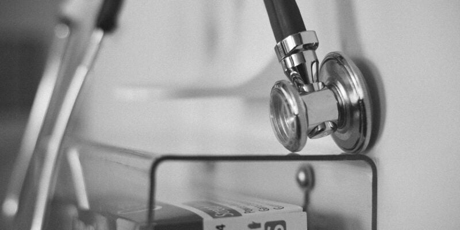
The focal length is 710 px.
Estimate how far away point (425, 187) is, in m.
0.27
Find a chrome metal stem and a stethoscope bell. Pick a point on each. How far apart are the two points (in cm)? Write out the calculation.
Chrome metal stem: pixel (300, 60), depth: about 27.8 cm
Stethoscope bell: pixel (324, 107), depth: about 27.9 cm
Gap in the image plane: about 2.1 cm
Depth gap = 27.9 - 27.8 = 0.1 cm
Straight-line distance = sqrt(gap in the image plane^2 + depth gap^2) = sqrt(2.1^2 + 0.1^2) = 2.1 cm
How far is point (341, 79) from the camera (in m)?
0.29
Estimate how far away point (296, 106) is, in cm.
26.6
